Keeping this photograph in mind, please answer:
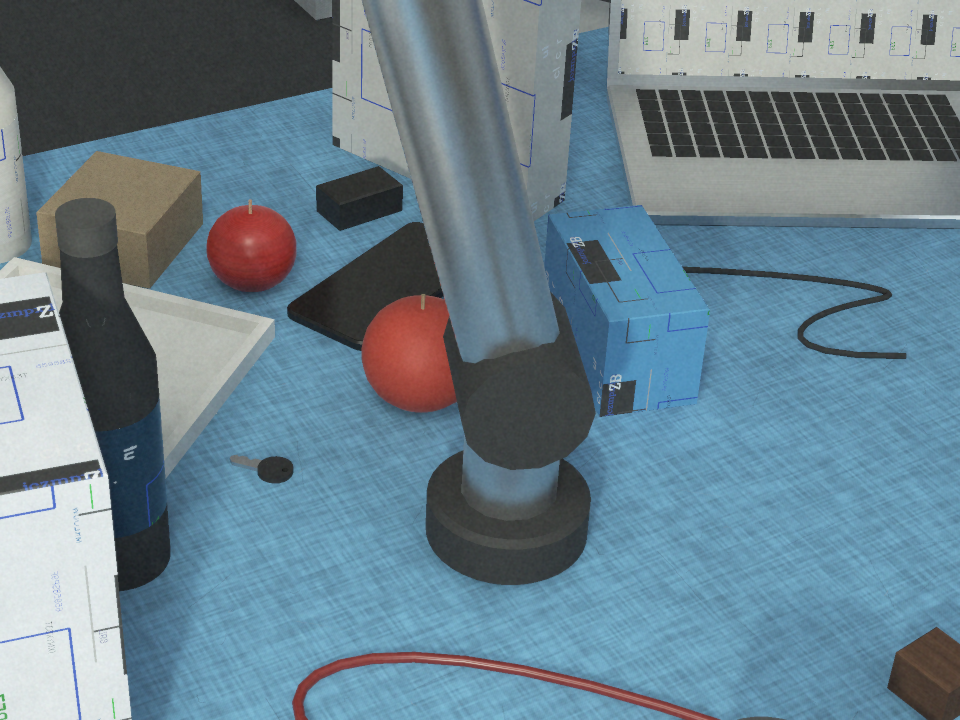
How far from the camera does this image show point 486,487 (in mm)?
1033

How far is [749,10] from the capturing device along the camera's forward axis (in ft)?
4.99

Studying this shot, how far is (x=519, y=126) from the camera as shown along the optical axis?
4.333 ft

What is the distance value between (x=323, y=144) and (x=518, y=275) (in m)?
0.54

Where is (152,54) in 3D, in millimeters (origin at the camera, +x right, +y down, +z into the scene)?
(-524, -489, 2926)

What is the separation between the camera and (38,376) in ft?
2.73

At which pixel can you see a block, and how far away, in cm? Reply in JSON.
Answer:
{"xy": [359, 198], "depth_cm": 134.4}

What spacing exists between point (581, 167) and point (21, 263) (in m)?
0.44

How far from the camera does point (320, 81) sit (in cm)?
287.7

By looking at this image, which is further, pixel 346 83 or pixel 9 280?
pixel 346 83

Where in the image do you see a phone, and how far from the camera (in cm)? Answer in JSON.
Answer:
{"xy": [369, 286], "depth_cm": 127.8}

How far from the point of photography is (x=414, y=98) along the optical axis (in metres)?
0.88

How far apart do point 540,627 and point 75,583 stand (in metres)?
0.31

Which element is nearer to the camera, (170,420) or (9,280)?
(9,280)

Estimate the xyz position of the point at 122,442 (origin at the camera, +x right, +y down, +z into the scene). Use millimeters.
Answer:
(-190, 44, 973)

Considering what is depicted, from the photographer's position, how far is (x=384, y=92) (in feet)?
4.56

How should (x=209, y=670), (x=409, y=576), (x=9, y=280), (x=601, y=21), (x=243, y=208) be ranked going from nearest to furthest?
(x=9, y=280), (x=209, y=670), (x=409, y=576), (x=243, y=208), (x=601, y=21)

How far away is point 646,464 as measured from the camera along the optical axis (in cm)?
114.5

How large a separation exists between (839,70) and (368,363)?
59.3 centimetres
